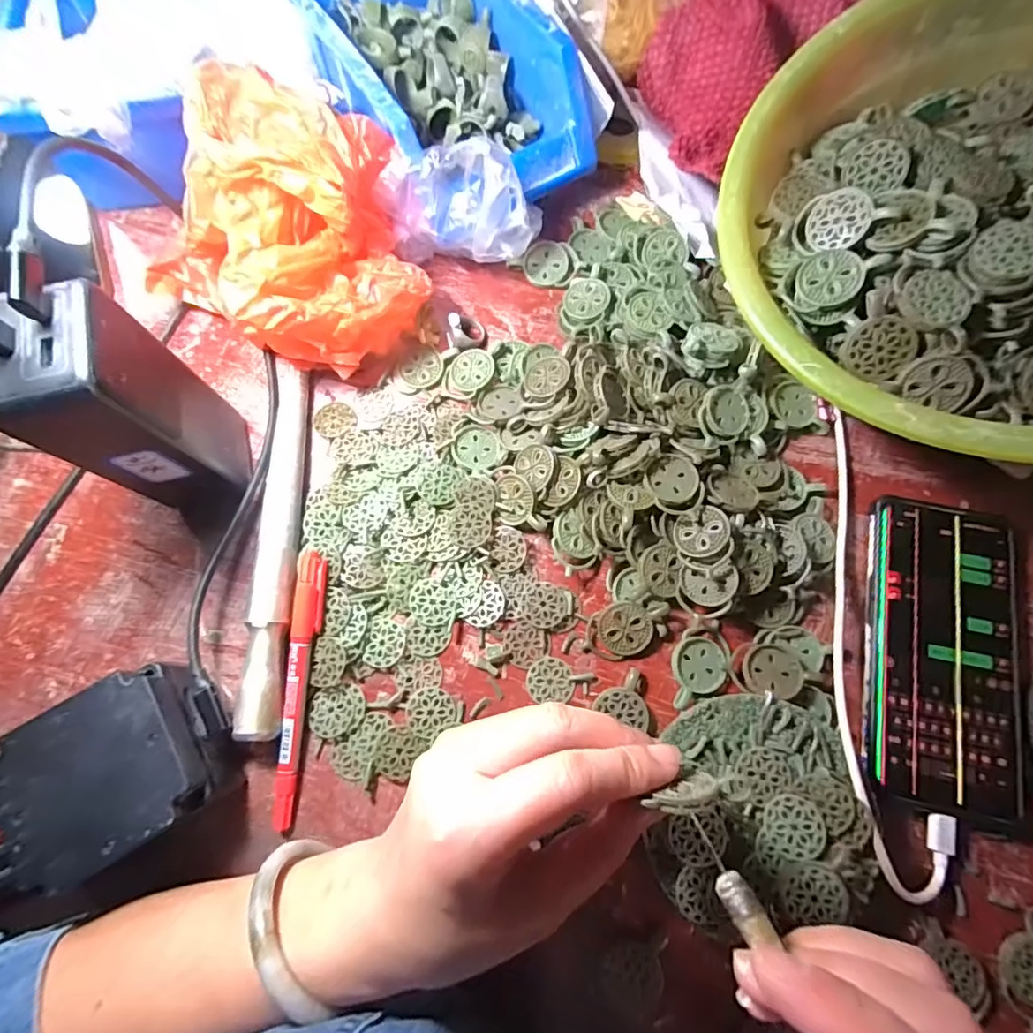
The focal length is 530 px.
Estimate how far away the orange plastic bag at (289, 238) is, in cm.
31.4
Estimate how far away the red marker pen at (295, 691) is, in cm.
28.2
